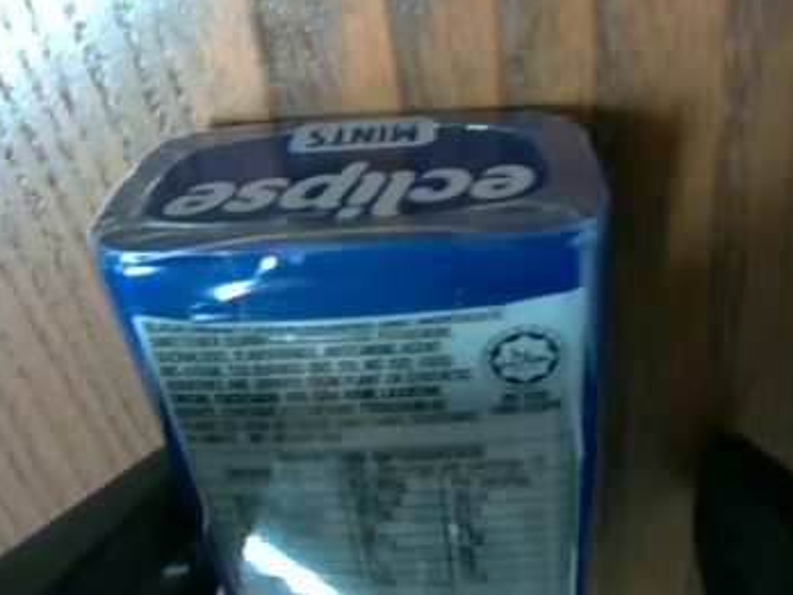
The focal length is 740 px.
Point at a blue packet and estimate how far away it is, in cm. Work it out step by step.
Position in the image: (352, 261)
Edges: (137, 363), (595, 363)
Size in the image = 595 - 137 = 458 px
Actual size ≈ 3.6 cm
Depth = focal length · actual size / size in the image = 740 · 3.6 / 458 = 5.8 cm
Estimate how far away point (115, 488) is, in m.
0.07
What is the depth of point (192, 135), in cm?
7.1
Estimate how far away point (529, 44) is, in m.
0.07
